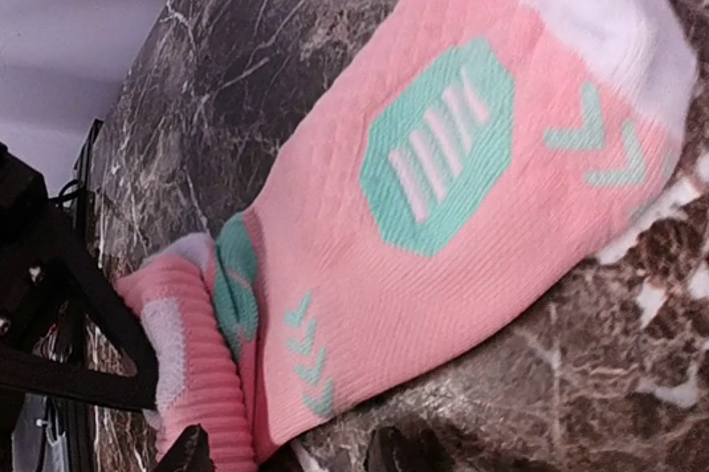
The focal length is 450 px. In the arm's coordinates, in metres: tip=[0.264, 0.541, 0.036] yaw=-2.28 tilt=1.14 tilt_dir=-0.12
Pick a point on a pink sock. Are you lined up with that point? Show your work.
Pink sock: pixel (504, 123)
Where the gripper would land if it went straight down: (358, 440)
Gap right in the picture ~ 0.057 m
Gap up in the picture ~ 0.058 m
Picture right, in the arm's axes = (cos(yaw), sin(yaw)) = (cos(-2.28), sin(-2.28)) = (-0.651, -0.759)
Picture up, in the arm's axes = (-sin(yaw), cos(yaw)) = (0.759, -0.651)
Move = gap right * picture right + gap up * picture up = 0.057 * (-0.651, -0.759) + 0.058 * (0.759, -0.651) = (0.007, -0.081) m
Goal = tip + move = (0.264, 0.541) + (0.007, -0.081) = (0.271, 0.460) m
Distance to move = sqrt(0.007**2 + (-0.081)**2) = 0.081 m
Lined up (within 0.02 m)? 0.081 >= 0.02, so no
